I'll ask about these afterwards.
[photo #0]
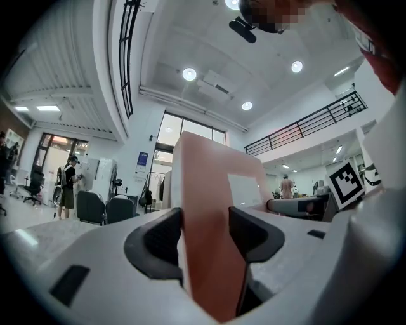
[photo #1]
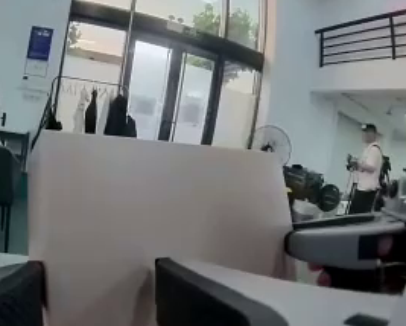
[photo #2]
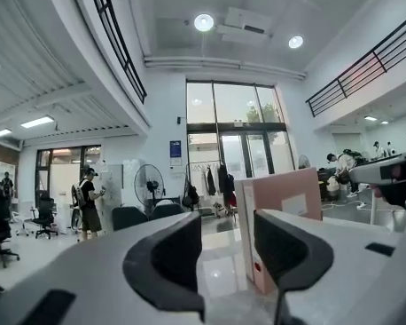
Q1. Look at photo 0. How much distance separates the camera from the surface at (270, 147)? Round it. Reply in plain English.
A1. The photo places the surface at (270, 147) at a depth of 4.2 meters.

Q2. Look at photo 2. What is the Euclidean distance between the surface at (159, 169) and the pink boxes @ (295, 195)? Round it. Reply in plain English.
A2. From the surface at (159, 169) to the pink boxes @ (295, 195) it is 3.3 meters.

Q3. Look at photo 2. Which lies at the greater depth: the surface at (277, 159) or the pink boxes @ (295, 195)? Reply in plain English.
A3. Between the pink boxes @ (295, 195) and the surface at (277, 159), the one that lies farther from the camera is the surface at (277, 159).

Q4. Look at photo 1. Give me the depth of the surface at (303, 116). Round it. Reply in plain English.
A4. From the lens, the surface at (303, 116) is about 4.8 meters away.

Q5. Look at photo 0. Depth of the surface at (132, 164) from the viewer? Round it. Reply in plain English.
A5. The distance from the camera to the surface at (132, 164) is 2.6 meters.

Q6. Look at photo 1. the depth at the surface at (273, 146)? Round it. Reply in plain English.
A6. The surface at (273, 146) has a depth from the camera of 4.1 meters.

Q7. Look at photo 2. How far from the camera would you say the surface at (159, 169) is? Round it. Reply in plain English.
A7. The range from the camera to the surface at (159, 169) is 3.4 meters.

